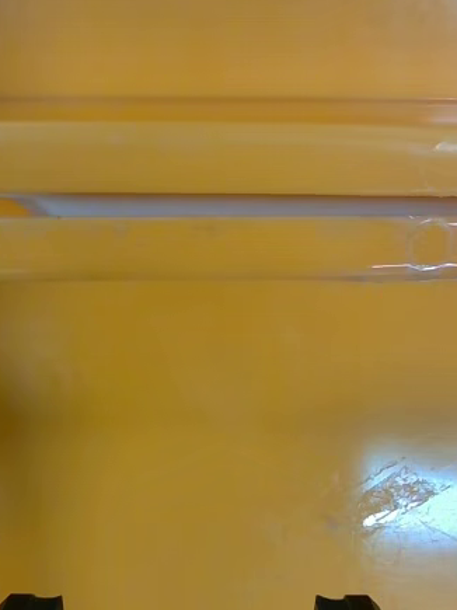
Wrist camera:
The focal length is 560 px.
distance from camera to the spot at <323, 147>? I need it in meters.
0.124 metres

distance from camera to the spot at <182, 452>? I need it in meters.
0.223 metres

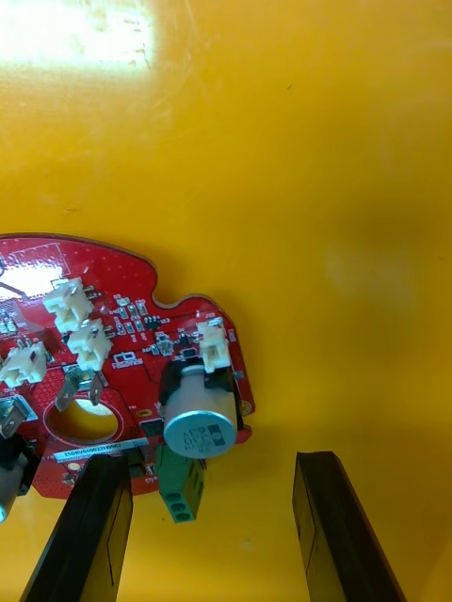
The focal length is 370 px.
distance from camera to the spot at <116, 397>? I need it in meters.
0.096 metres

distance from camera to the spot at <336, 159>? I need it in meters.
0.082 metres

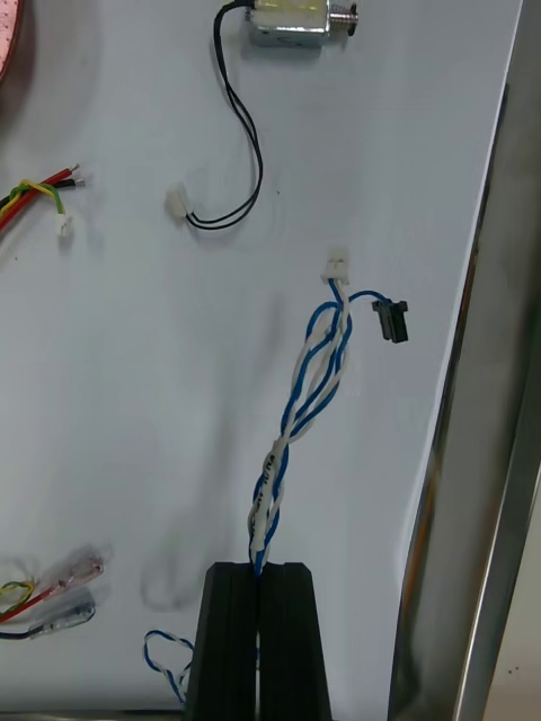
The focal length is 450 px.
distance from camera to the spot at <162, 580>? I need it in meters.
0.161 metres

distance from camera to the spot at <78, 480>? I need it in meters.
0.149 metres

